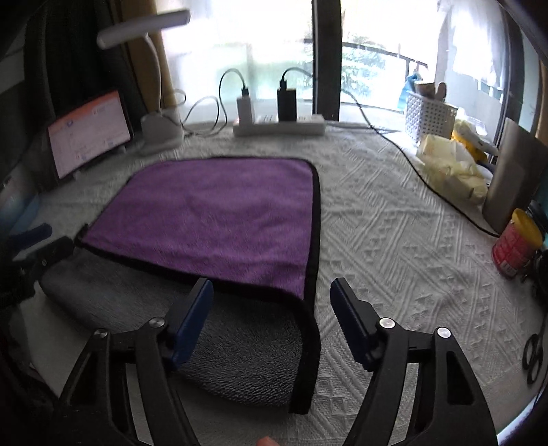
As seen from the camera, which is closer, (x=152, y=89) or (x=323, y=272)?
(x=323, y=272)

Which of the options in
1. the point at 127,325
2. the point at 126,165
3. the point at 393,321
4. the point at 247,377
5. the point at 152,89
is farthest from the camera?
the point at 152,89

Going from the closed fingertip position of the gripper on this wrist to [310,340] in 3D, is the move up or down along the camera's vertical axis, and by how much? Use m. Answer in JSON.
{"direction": "down", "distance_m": 0.039}

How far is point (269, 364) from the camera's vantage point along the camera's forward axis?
0.356ft

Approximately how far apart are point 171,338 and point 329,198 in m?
0.212

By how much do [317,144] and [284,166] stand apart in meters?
0.114

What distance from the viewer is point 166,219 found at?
21.5 cm

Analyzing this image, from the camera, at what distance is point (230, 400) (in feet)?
0.295

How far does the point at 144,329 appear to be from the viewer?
0.064 meters

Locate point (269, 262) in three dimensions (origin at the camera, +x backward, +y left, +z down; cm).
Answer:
(-16.8, 0.2, 3.1)

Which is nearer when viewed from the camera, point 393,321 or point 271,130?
point 393,321

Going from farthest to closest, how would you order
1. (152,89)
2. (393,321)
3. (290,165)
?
1. (152,89)
2. (290,165)
3. (393,321)

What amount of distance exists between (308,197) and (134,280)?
19.7cm

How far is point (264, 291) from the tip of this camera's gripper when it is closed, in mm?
25

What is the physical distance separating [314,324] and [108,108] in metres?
0.631

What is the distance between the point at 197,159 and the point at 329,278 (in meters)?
0.279

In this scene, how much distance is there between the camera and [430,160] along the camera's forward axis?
9.20 inches

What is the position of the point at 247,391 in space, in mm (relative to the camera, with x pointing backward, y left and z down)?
(-95, 15, 99)

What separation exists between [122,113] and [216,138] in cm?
29.5

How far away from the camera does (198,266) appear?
168 mm

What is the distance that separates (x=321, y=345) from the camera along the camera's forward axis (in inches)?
4.76

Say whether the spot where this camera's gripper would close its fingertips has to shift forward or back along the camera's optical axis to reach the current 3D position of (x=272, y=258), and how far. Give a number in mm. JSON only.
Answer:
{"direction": "forward", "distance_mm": 42}

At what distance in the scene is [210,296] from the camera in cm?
10.4

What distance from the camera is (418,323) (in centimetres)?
11.8

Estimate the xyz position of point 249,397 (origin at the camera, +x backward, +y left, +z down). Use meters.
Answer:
(-0.092, 0.014, 0.101)

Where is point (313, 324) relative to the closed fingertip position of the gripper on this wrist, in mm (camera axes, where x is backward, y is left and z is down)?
(0, -27, 31)

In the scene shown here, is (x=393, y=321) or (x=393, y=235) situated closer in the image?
(x=393, y=321)
